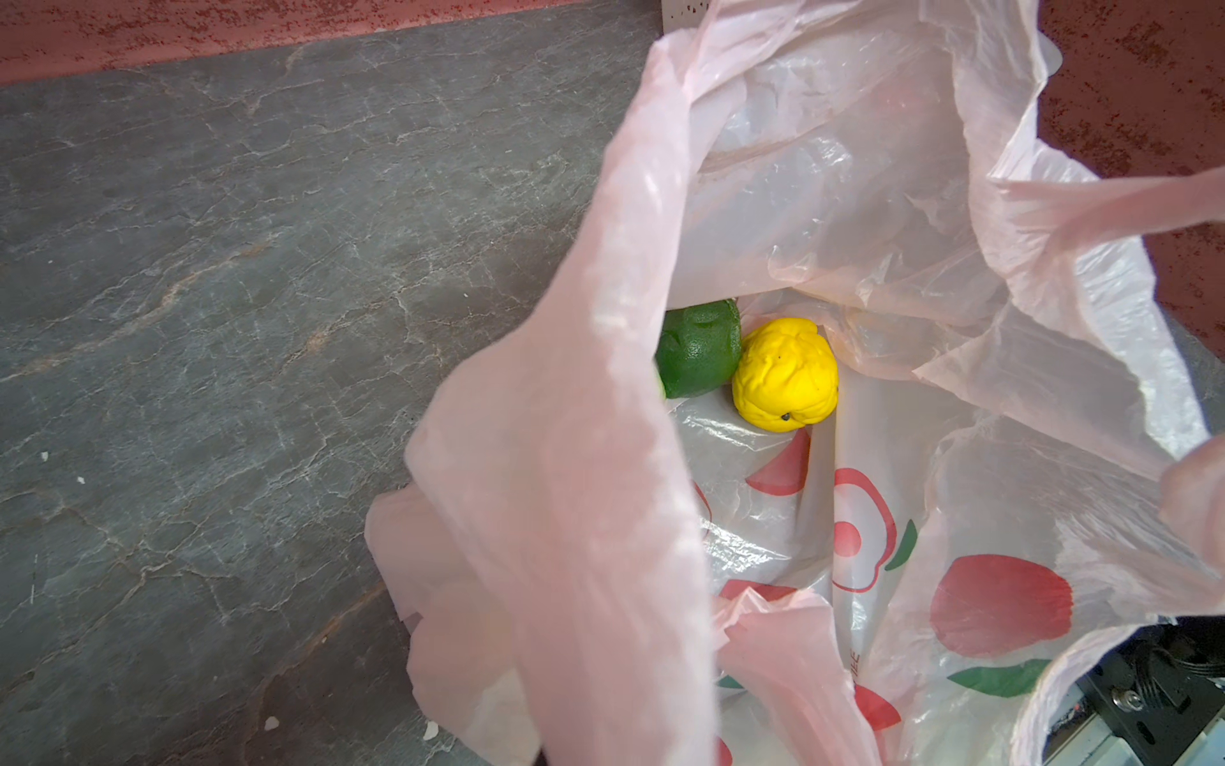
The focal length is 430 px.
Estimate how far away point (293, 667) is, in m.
0.230
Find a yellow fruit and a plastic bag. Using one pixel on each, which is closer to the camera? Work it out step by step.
Yellow fruit: pixel (785, 381), depth ≈ 27.2 cm
Plastic bag: pixel (938, 613), depth ≈ 22.7 cm
Comparison: 22.7 < 27.2
Closer to the camera: plastic bag
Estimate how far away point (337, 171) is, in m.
0.381
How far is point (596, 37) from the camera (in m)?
0.510
